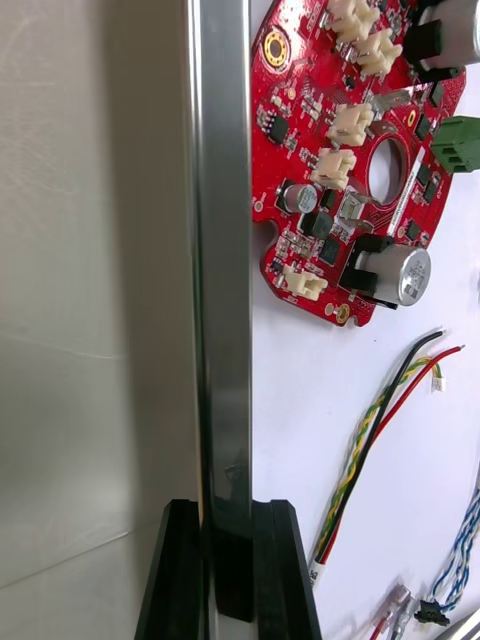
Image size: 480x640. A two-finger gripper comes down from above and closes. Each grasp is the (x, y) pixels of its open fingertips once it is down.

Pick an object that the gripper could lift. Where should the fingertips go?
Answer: [[357, 333], [390, 193]]

